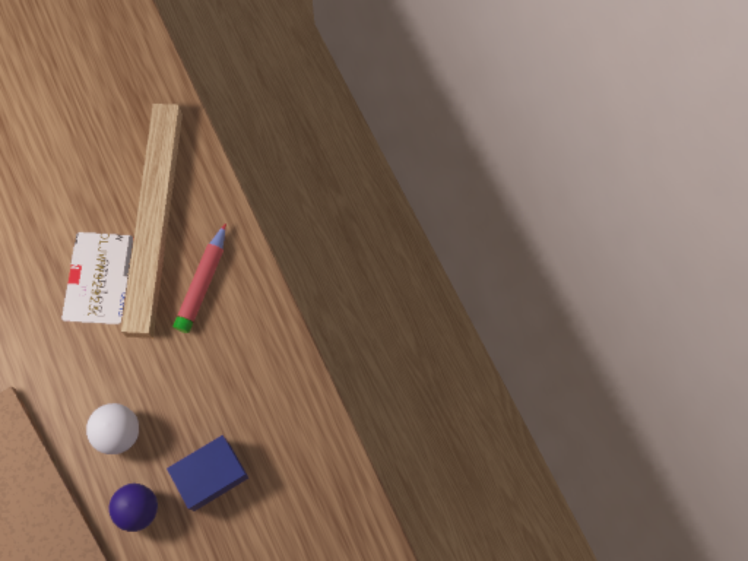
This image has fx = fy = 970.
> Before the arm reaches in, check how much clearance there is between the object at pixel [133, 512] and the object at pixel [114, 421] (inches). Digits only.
1.1
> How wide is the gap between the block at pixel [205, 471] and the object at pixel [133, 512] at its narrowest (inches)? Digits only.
0.8
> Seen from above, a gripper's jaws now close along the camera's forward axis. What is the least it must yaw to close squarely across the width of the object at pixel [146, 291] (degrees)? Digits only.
87
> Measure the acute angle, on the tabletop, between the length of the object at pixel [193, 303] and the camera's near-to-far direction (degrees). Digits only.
19
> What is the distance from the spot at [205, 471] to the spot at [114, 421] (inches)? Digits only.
3.4
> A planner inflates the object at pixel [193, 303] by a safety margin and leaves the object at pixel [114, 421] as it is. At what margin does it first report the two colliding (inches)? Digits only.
3.2
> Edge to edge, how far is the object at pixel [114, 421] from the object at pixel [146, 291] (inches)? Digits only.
2.6
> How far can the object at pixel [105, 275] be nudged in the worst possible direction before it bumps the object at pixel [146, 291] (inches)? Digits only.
0.2
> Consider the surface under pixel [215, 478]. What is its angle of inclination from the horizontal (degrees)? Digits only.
0
